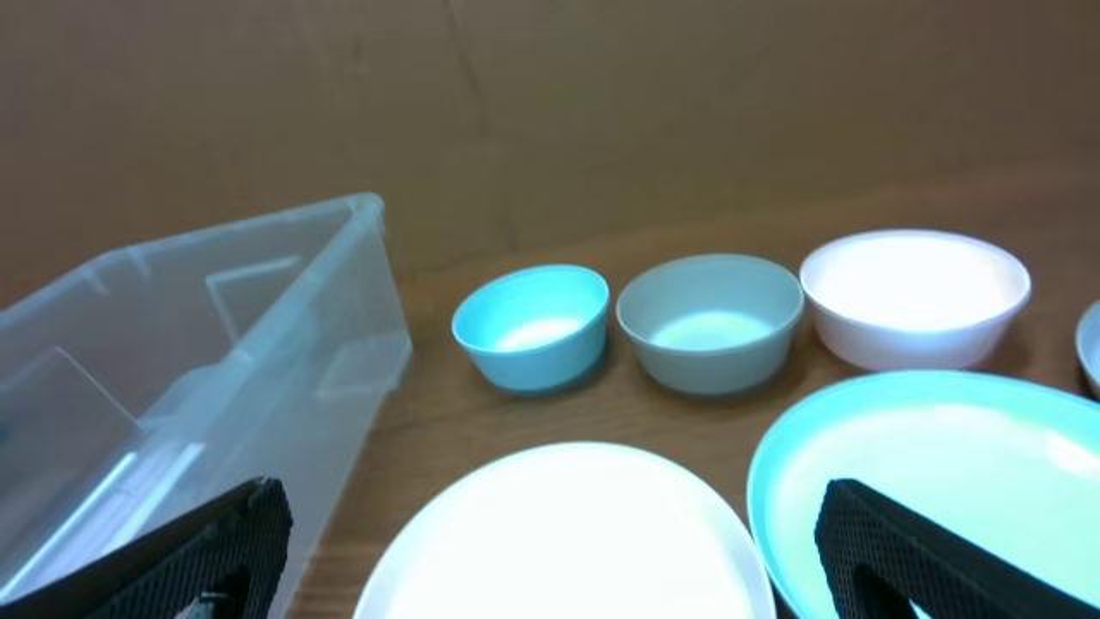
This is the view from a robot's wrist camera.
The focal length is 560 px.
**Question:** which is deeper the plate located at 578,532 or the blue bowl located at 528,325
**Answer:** the blue bowl

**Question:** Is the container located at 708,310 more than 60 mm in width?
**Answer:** yes

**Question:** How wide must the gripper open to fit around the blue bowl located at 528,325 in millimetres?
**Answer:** 115 mm

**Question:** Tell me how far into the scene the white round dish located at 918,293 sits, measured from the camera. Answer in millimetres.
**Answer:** 389 mm

